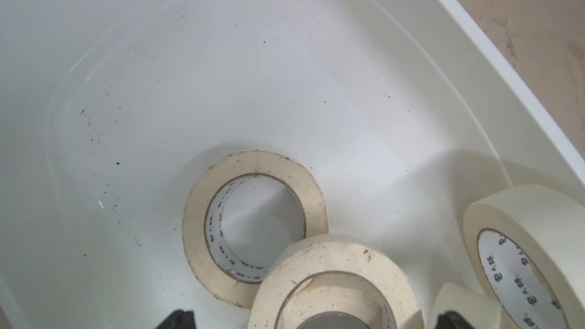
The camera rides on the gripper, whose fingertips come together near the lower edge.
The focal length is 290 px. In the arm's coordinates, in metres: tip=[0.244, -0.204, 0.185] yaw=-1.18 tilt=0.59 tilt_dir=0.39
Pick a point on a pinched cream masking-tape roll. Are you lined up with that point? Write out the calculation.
Pinched cream masking-tape roll: at (559, 270)
Going straight down, the gripper lands at: (319, 262)
Offset right in the picture ≈ 0.126 m
Offset up in the picture ≈ 0.003 m
Picture right, in the arm's axes = (cos(yaw), sin(yaw)) = (cos(-1.18), sin(-1.18)) = (0.381, -0.925)
Picture up, in the arm's axes = (-sin(yaw), cos(yaw)) = (0.925, 0.381)
Move = offset right * picture right + offset up * picture up = 0.126 * (0.381, -0.925) + 0.003 * (0.925, 0.381) = (0.051, -0.115) m
New position = tip + move = (0.244, -0.204) + (0.051, -0.115) = (0.295, -0.319) m
Length of the move = sqrt(0.051^2 + (-0.115)^2) = 0.126 m
Lined up (within 0.02 m)? 0.126 >= 0.02, so no
